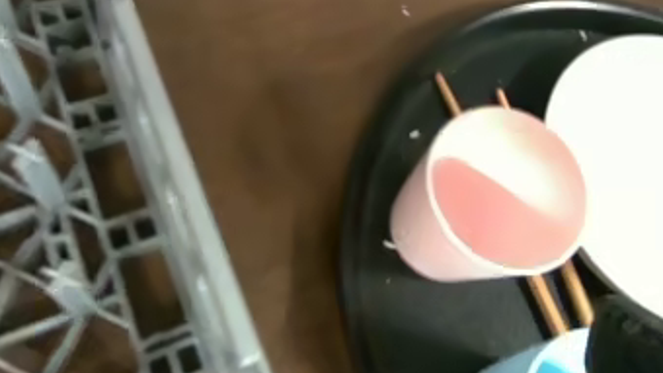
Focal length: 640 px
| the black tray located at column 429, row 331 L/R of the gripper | right |
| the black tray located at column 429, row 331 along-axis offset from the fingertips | 7.0 inches |
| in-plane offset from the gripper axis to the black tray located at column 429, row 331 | 3.0 inches to the right, 7.0 inches down |
